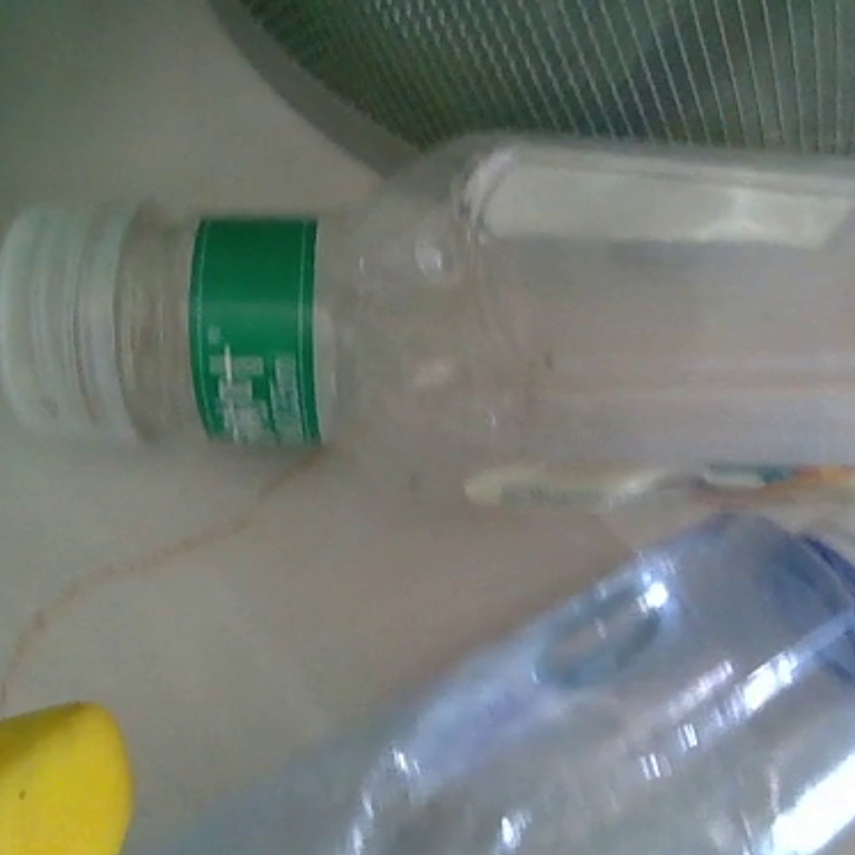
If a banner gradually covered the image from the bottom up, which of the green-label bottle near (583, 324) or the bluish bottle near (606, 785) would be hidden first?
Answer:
the bluish bottle
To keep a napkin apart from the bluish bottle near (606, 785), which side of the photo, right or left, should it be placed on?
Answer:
left
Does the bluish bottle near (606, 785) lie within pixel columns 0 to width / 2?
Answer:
no
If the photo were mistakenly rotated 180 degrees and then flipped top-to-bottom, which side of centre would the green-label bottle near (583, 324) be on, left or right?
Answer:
left
